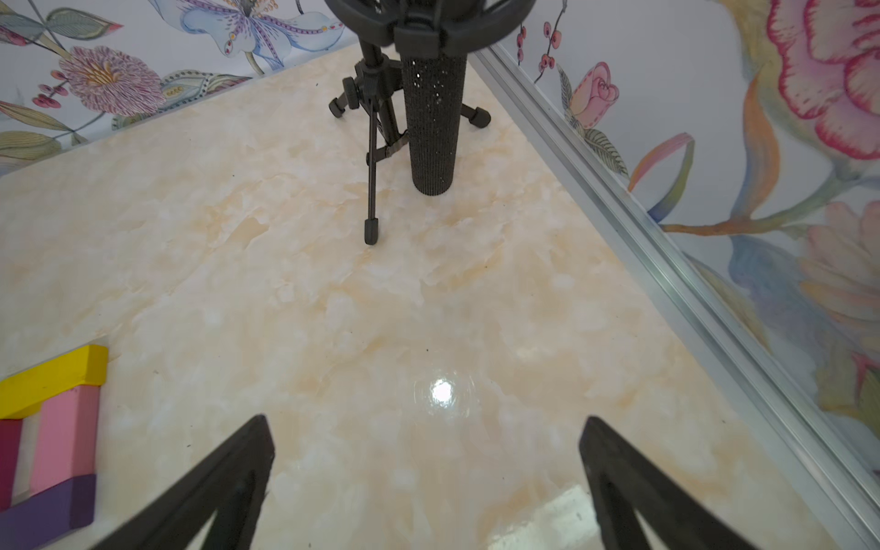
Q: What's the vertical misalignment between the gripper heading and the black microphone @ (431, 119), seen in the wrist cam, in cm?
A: Roughly 7.8 centimeters up.
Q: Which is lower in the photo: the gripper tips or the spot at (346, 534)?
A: The spot at (346, 534) is lower in the photo.
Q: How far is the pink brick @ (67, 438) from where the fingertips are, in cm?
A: About 29.9 centimeters straight-line.
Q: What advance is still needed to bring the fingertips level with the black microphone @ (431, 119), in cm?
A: Close to 16.8 centimeters.
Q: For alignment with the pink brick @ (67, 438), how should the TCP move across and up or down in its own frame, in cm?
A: It's 26.4 centimeters left and 11.5 centimeters down.
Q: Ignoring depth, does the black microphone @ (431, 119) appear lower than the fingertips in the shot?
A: No.
